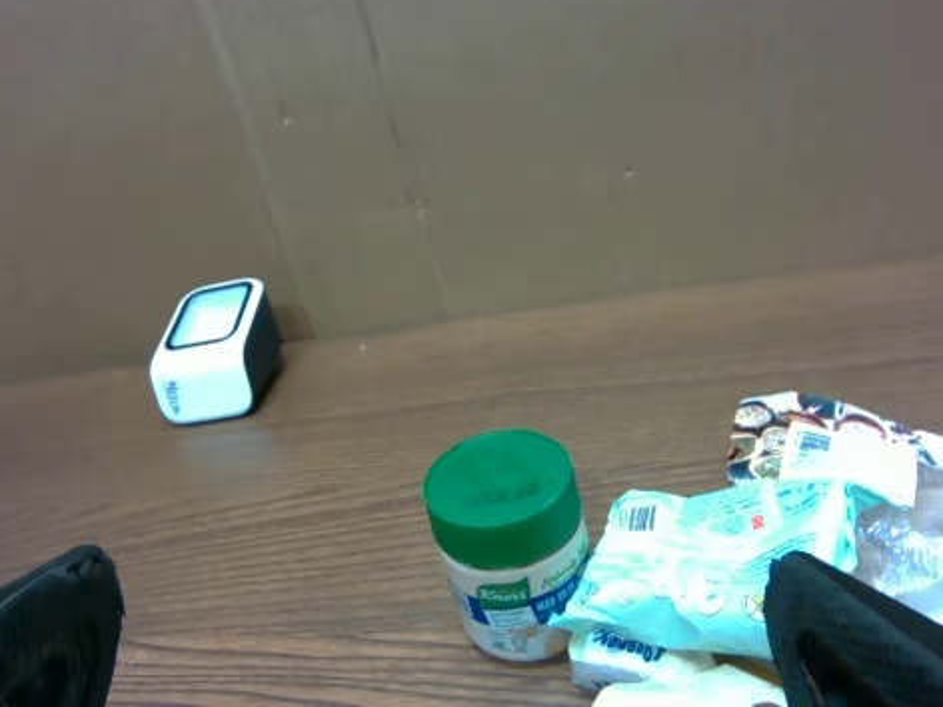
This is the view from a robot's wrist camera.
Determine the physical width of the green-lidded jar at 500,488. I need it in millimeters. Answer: 59 millimeters, roughly.
